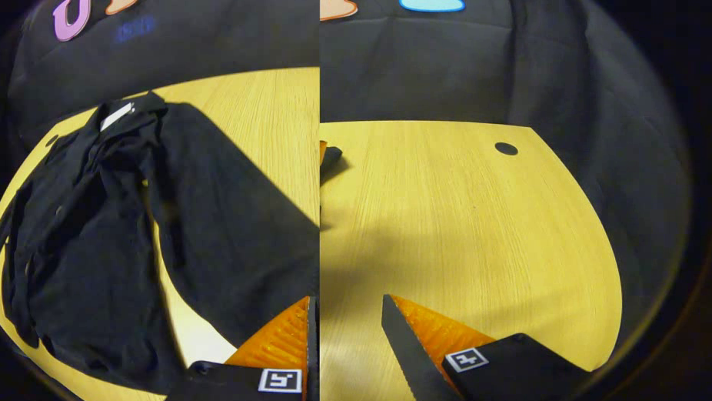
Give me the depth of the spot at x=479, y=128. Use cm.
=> 56.0 centimetres
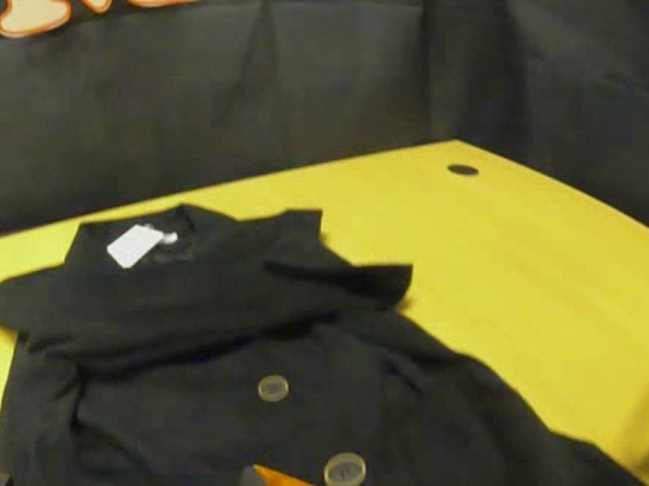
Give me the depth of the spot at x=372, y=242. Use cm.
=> 49.3 centimetres
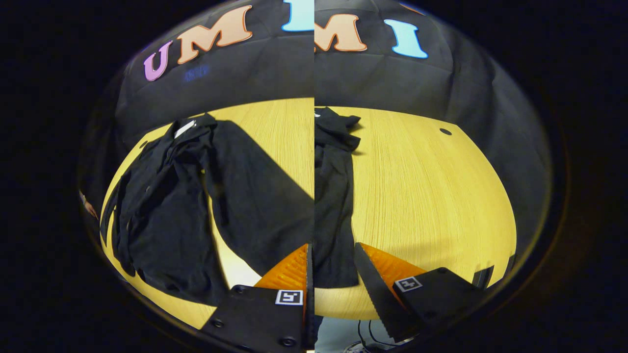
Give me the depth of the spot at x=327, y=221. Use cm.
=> 23.2 centimetres
